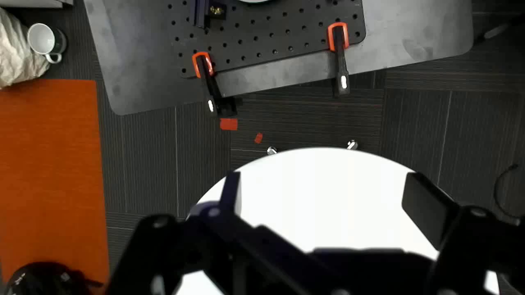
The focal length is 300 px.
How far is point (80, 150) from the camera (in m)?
1.350
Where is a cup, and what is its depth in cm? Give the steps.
Position in the image: (46, 37)
Edges: (41, 54), (51, 27)
Size in the image = sqrt((51 - 41)**2 + (54 - 27)**2) = 29 px
Actual size ~ 11.5 cm
Depth = focal length * actual size / size in the image = 300 * 11.5 / 29 = 119.0 cm
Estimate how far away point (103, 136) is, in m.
1.325
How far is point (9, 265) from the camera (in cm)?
151.3
